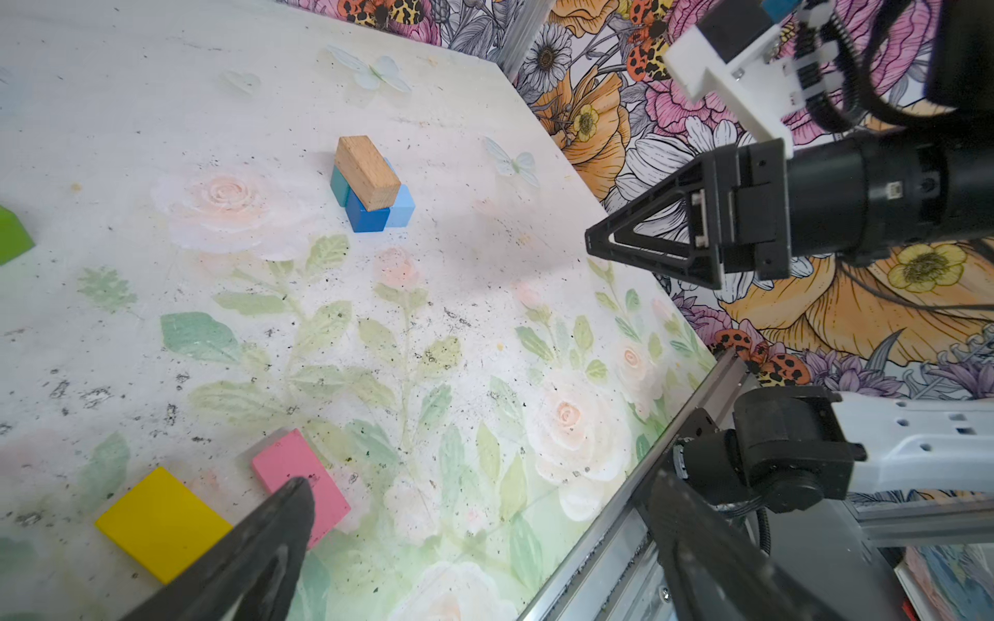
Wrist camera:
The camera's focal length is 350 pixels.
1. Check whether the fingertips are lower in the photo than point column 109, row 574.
no
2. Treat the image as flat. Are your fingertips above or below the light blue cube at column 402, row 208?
below
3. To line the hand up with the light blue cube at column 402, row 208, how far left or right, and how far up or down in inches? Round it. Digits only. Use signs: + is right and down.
-3, 0
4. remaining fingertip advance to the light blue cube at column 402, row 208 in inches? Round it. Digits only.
12
